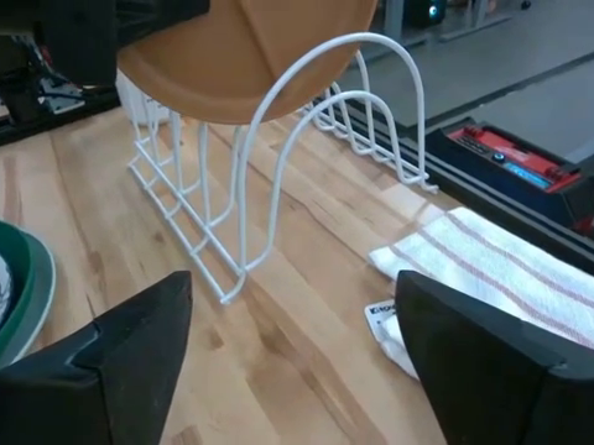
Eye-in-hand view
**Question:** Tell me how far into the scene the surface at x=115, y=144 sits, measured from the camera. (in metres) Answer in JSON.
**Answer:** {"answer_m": 0.575}

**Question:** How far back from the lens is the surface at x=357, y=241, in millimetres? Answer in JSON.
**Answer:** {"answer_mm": 389}

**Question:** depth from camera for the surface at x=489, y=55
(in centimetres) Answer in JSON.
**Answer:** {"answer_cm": 276.4}

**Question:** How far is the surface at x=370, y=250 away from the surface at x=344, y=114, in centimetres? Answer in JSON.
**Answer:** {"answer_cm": 20.7}

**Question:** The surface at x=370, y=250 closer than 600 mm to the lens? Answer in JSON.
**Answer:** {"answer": true}

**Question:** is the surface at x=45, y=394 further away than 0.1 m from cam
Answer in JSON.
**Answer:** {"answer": false}

